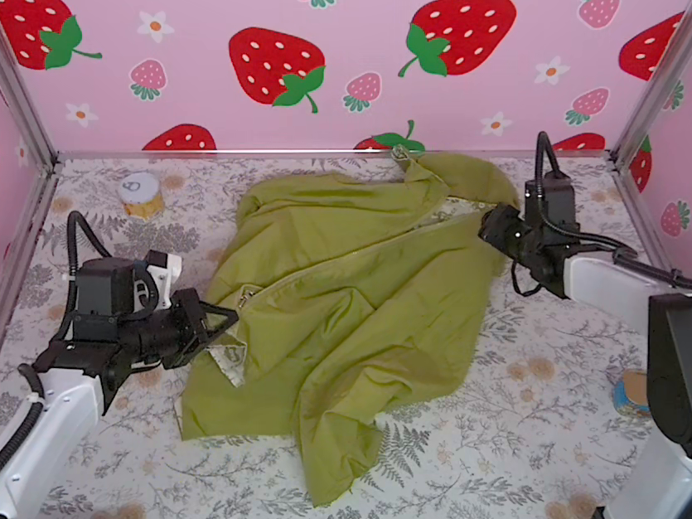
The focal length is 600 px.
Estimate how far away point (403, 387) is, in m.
0.848
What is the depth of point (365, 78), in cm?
114.6
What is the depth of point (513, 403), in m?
0.911
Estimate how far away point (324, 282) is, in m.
0.989
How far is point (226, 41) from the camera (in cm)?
108.9
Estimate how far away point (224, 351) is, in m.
0.919
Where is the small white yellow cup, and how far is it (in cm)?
(140, 196), 110.8 cm
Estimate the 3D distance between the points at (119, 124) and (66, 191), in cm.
16.9
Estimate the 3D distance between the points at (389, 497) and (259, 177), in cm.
63.2
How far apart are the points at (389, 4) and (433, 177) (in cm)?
31.3
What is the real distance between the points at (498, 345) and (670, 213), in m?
0.457
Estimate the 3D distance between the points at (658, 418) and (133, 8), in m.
0.945
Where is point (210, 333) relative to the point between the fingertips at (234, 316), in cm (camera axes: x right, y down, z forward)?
-2.4, 1.2, -5.9
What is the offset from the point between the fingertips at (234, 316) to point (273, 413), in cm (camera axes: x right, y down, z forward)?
5.1, 15.0, 5.2
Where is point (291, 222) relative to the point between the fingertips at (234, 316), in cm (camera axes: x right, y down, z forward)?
7.4, -12.5, 20.7
